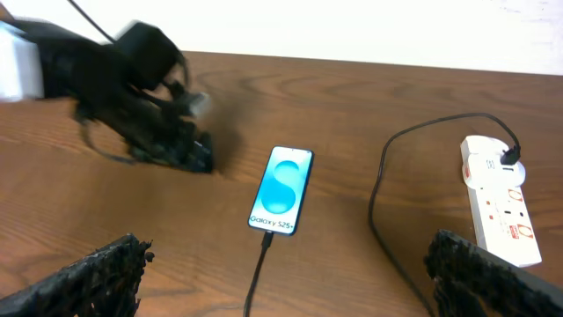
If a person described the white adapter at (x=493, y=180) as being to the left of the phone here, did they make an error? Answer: yes
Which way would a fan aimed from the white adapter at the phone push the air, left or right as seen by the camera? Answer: left
